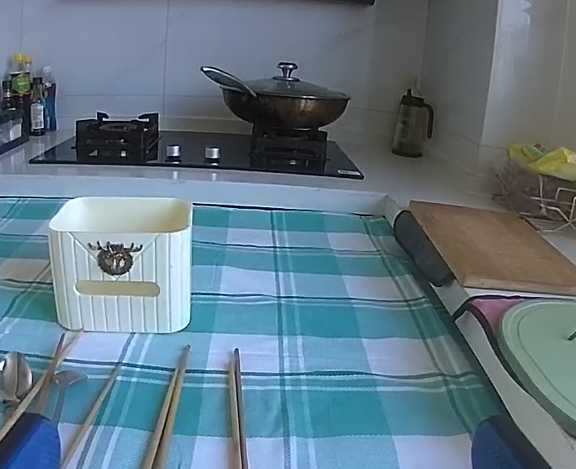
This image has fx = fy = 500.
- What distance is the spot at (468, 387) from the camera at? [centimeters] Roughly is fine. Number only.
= 49
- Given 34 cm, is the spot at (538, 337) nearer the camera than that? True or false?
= False.
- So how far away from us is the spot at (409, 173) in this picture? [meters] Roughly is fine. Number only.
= 1.18
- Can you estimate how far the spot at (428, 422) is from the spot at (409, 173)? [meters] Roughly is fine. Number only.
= 0.82
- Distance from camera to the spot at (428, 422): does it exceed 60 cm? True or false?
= False.
